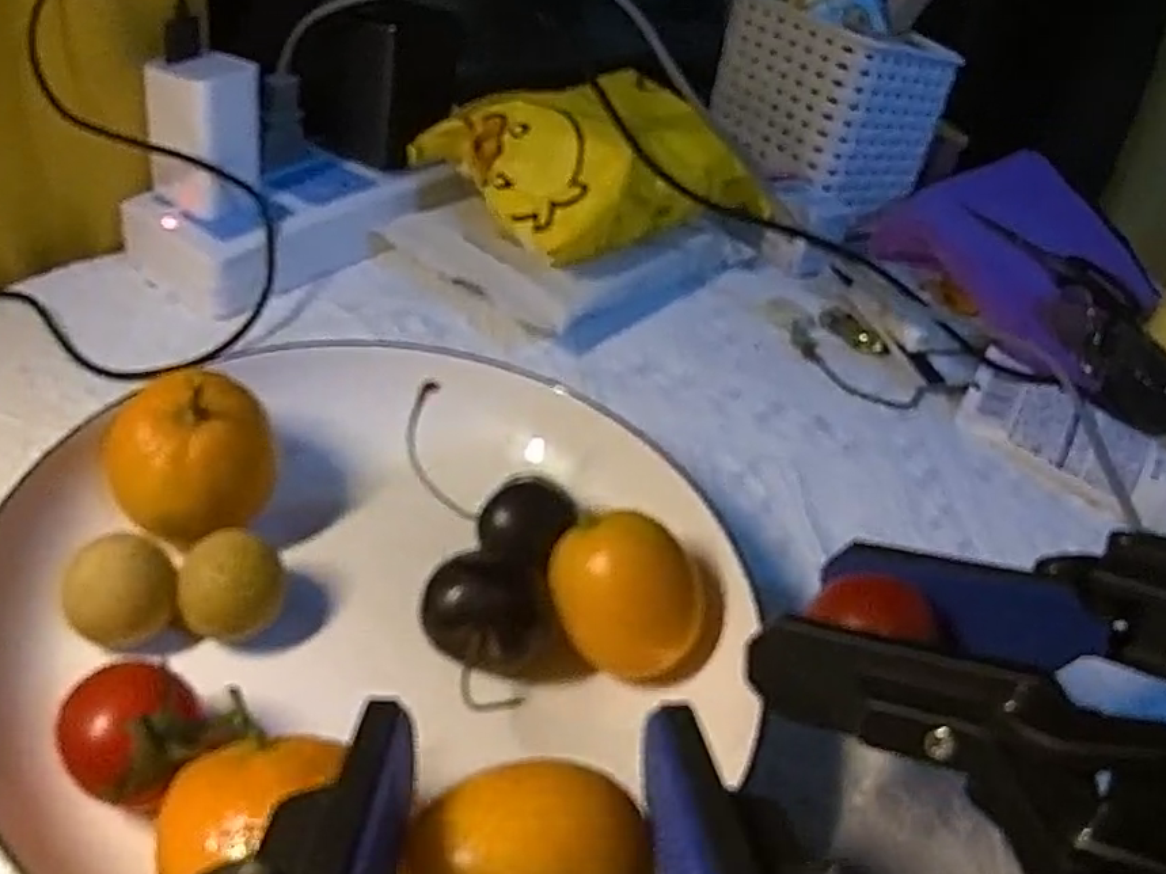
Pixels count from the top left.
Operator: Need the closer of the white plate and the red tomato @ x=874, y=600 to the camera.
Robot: red tomato
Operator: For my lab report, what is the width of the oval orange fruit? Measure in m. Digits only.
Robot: 0.03
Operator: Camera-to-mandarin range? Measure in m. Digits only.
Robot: 0.11
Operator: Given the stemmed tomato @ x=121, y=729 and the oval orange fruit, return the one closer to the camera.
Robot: stemmed tomato
